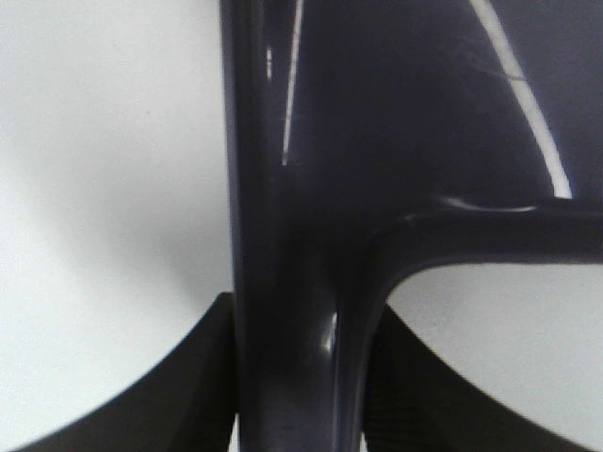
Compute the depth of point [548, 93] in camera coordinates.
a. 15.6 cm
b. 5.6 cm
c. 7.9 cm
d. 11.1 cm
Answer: d
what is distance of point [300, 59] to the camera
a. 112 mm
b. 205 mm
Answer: a
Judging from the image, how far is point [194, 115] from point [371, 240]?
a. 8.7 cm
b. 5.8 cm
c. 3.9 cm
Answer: b
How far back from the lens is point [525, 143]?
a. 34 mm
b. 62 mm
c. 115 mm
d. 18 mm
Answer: c
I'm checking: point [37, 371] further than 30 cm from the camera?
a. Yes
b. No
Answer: b
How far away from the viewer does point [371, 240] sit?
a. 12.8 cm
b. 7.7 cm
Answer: a
